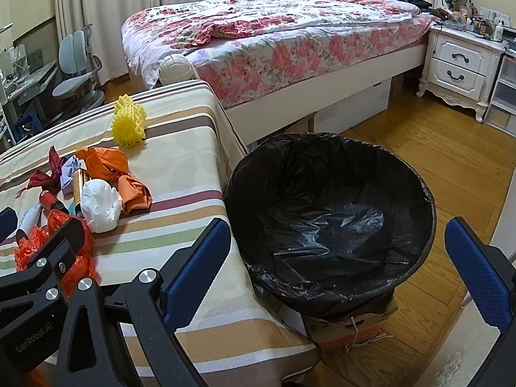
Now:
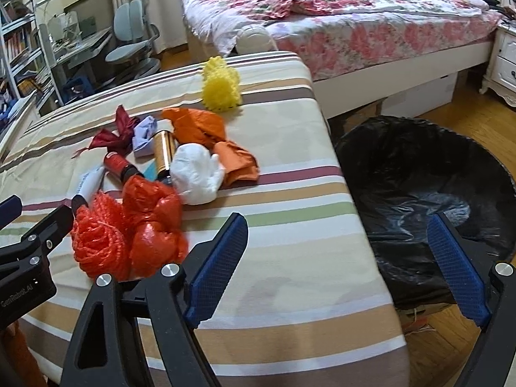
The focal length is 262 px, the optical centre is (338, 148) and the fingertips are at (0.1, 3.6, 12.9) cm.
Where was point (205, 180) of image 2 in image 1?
[105, 210]
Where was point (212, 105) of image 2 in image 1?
[121, 141]
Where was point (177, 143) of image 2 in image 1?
[89, 179]
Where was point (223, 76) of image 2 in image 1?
[126, 114]
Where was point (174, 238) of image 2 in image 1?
[84, 261]
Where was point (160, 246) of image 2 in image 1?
[73, 268]
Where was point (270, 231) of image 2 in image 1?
[156, 253]
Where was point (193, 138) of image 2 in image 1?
[99, 174]
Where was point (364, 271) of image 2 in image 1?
[232, 288]
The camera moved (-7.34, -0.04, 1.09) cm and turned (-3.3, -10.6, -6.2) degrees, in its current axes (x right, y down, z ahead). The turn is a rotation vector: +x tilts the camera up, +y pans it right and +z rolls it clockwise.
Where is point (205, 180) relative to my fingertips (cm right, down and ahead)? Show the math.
Match in image 1: (105, 210)
Lens distortion: too large to triangulate
Depth by eye ≈ 17.7 cm
Right of the camera ≈ -10.0 cm
Down from the camera ≈ 2.4 cm
From the fingertips = (right, down, depth) - fingertips = (-10.0, 2.4, 17.7) - (0.1, 3.6, 12.9) = (-10.1, -1.2, 4.8) cm
Is that point where the fingertips would close? no
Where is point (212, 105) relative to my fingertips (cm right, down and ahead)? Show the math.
Match in image 1: (121, 141)
Lens distortion: too large to triangulate
Depth by eye ≈ 27.7 cm
Right of the camera ≈ -14.7 cm
Down from the camera ≈ -5.0 cm
From the fingertips = (right, down, depth) - fingertips = (-14.7, -5.0, 27.7) - (0.1, 3.6, 12.9) = (-14.8, -8.6, 14.8) cm
Is that point where the fingertips would close? no
